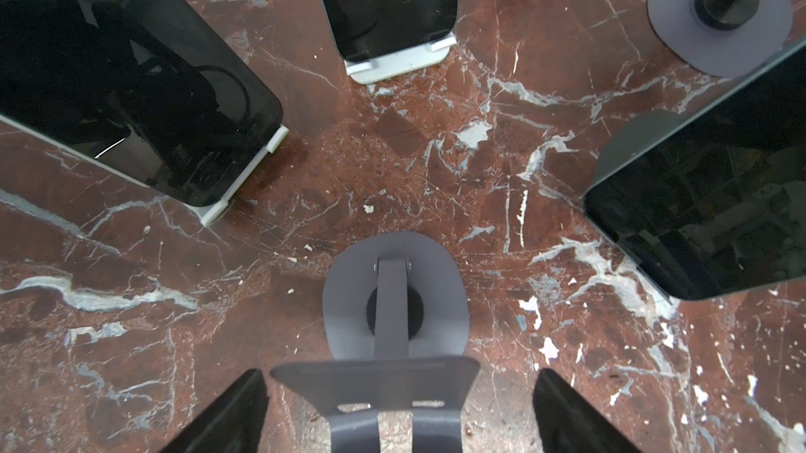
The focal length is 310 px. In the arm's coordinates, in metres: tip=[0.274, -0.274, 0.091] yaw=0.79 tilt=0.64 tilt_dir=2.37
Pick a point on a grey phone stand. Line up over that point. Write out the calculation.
Grey phone stand: at (375, 277)
Spot straight below the gripper: (399, 332)
Offset right in the picture ≈ -0.015 m
Offset up in the picture ≈ 0.029 m
Picture right, in the arm's axes = (cos(yaw), sin(yaw)) = (cos(0.79), sin(0.79)) = (0.704, 0.710)
Picture up, in the arm's axes = (-sin(yaw), cos(yaw)) = (-0.710, 0.704)
Move = offset right × picture right + offset up × picture up = -0.015 × (0.704, 0.710) + 0.029 × (-0.710, 0.704) = (-0.031, 0.010) m
New position = tip + move = (0.274, -0.274) + (-0.031, 0.010) = (0.243, -0.264) m
Length of the move = √((-0.031)² + 0.010²) = 0.033 m
Lined up already (within 0.02 m)? 0.033 ≥ 0.02, so no
